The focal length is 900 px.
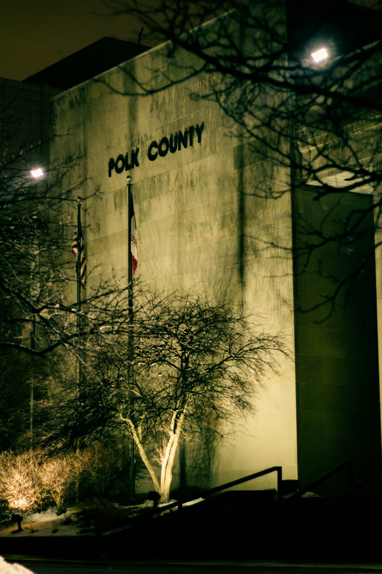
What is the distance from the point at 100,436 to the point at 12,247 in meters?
15.8

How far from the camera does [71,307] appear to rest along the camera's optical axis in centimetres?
1151

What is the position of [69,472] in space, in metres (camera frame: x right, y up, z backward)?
(-3.96, -6.03, -29.14)

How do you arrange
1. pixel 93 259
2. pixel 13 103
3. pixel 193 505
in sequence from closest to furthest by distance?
pixel 193 505 < pixel 93 259 < pixel 13 103

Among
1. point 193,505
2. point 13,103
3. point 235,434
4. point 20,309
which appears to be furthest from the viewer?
point 13,103

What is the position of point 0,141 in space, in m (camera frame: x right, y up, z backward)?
(-10.34, 7.91, -48.66)

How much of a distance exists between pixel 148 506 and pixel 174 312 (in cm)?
607

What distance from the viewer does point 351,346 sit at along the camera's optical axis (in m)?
31.1

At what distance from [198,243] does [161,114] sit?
6.27m

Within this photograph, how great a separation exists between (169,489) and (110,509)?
17.0ft

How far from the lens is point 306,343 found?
98.4 feet

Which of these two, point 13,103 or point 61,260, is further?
point 13,103

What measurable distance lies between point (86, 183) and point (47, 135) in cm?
1112

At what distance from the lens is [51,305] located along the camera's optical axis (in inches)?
457

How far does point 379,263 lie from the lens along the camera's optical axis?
25.3m

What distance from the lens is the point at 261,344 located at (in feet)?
97.7

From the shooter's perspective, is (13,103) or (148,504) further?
(13,103)

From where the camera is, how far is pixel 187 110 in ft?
117

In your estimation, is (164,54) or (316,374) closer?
(316,374)

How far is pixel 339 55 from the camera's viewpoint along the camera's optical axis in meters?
19.8

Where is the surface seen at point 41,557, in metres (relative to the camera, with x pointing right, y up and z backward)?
(-3.76, -6.80, -22.55)

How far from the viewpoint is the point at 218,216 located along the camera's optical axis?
3338 centimetres

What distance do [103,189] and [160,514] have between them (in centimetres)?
1784
